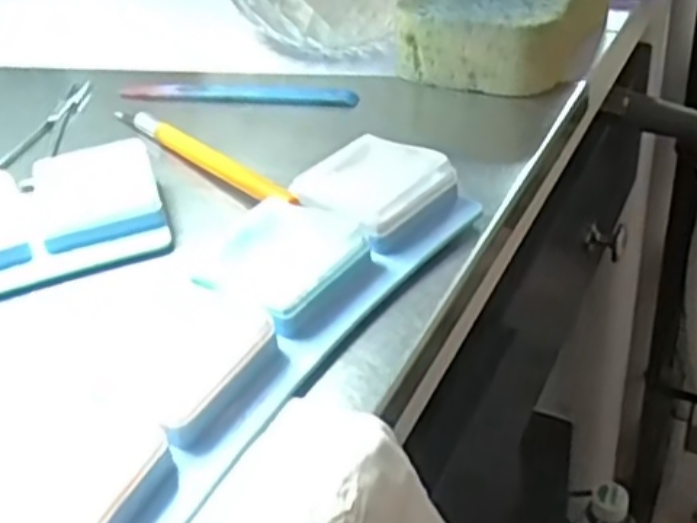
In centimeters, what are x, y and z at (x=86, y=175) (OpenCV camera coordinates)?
(-9.5, -3.1, 30.4)

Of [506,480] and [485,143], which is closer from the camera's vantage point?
[485,143]

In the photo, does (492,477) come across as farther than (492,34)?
Yes

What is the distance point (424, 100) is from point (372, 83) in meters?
0.03

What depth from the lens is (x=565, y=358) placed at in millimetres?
848

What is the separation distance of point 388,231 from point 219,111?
14.1 cm

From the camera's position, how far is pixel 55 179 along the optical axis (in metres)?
0.30

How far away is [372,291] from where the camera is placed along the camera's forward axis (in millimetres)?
255

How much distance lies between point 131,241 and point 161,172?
2.10 inches

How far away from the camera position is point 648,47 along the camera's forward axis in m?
0.60

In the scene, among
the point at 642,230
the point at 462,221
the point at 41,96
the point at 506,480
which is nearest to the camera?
the point at 462,221

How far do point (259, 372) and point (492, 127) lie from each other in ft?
0.57

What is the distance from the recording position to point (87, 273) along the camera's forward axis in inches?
11.15

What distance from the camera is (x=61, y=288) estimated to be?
0.28m

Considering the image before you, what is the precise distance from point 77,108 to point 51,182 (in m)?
0.11

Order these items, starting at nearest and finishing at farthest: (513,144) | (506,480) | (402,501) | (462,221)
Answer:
1. (402,501)
2. (462,221)
3. (513,144)
4. (506,480)

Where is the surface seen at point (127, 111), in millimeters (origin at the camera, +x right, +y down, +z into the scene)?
(-99, -67, 376)

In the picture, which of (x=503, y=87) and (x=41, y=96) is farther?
(x=41, y=96)

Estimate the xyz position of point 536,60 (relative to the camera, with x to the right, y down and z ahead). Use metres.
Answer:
(0.079, -0.085, 0.351)

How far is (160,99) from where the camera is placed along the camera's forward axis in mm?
386

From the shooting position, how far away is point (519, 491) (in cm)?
90.7

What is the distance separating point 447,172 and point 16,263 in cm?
14.8

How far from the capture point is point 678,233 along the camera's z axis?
80.1 centimetres
